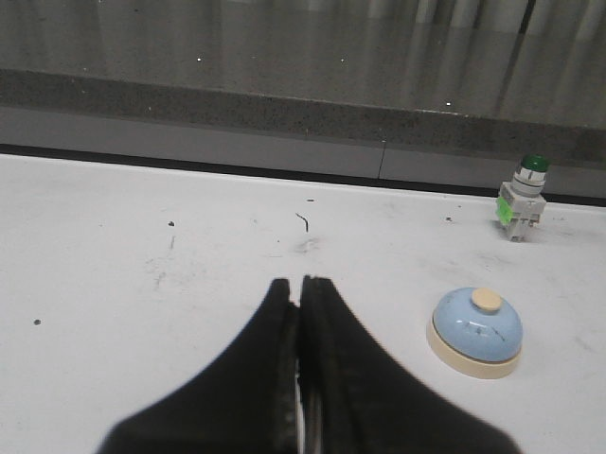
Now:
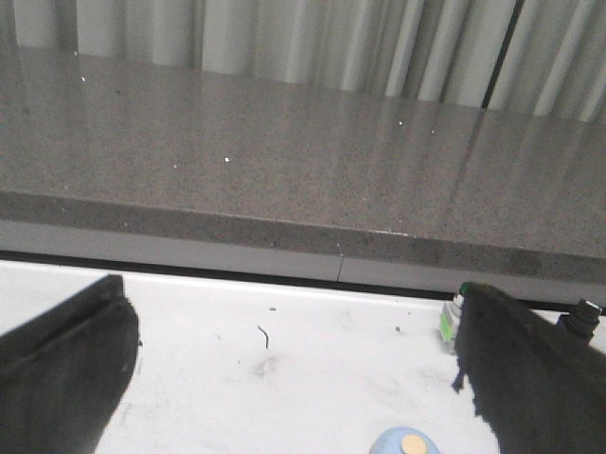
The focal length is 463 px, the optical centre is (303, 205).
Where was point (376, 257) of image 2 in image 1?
[422, 144]
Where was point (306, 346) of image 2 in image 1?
[349, 231]
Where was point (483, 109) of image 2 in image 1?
[521, 34]
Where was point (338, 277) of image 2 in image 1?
[379, 173]
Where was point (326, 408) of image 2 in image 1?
[377, 281]
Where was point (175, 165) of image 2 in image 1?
[199, 59]
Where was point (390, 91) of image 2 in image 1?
[420, 19]
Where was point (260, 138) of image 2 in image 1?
[288, 44]
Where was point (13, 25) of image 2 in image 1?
out of view
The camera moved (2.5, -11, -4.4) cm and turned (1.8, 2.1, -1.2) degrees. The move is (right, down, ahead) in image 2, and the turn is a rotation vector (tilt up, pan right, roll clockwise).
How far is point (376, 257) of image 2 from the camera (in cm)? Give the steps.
Match in image 1: (422, 144)
Lens distortion: small
Without the rotation = (422, 144) rotated by (-1.8, -2.1, 1.2) degrees = (405, 162)
Disparity in y = 162 − 257 = -95 px
Pixels from centre = 162 − 205 = -43 px
Depth = (focal length × move down − pixels from centre × move ahead) / disparity = (463 × (-11) − (-43) × (-4.4)) / (-95) = (-5093 − 189.2) / (-95) = -5282.2 / (-95) = 55.6 cm
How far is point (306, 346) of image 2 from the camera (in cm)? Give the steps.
Match in image 1: (349, 231)
Lens distortion: small
Without the rotation = (349, 231) rotated by (-1.8, -2.1, 1.2) degrees = (331, 246)
Disparity in y = 246 − 346 = -100 px
Pixels from centre = 246 − 205 = 41 px
Depth = (focal length × move down − pixels from centre × move ahead) / disparity = (463 × (-11) − 41 × (-4.4)) / (-100) = (-5093 − (-180.4)) / (-100) = -4912.6 / (-100) = 49.1 cm
